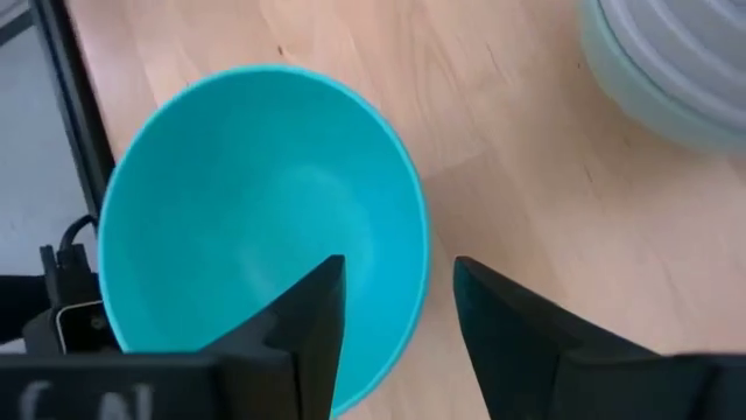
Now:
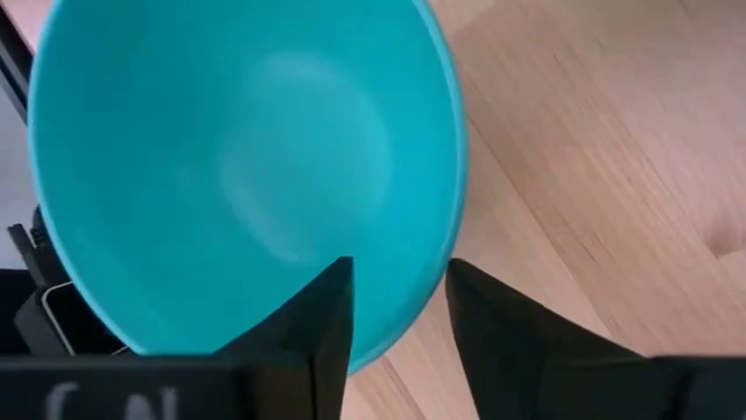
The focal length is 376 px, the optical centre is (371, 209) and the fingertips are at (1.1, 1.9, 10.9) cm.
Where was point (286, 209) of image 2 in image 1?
[287, 277]
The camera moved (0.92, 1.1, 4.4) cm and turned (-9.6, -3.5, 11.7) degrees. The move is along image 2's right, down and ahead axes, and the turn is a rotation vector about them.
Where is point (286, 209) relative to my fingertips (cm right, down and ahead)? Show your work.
Same point in image 1: (287, 277)
Lens distortion: small
With the camera's turn undone = (287, 277) rotated by (9.6, 3.5, -11.7) degrees = (321, 226)
Parallax in x = 321 - 286 = 35 px
Pixels from centre = 321 - 371 = -50 px
Depth = (focal length * move right - pixels from centre * move ahead) / parallax = (376 * 0.92 - (-50) * 4.4) / 35 = (345.92 - (-220)) / 35 = 565.92 / 35 = 16.2 cm
Right of the camera = (x - centre x) * depth / focal length = (286 - 371) * 16.2 / 376 = -3.7 cm
Down from the camera = (y - centre y) * depth / focal length = (209 - 209) * 16.2 / 376 = 0.0 cm
Offset = (right, down, depth) - fingertips = (-3.7, 0.0, 16.2) - (1.1, 1.9, 10.9) = (-4.8, -1.9, 5.3) cm
Between the fingers? no
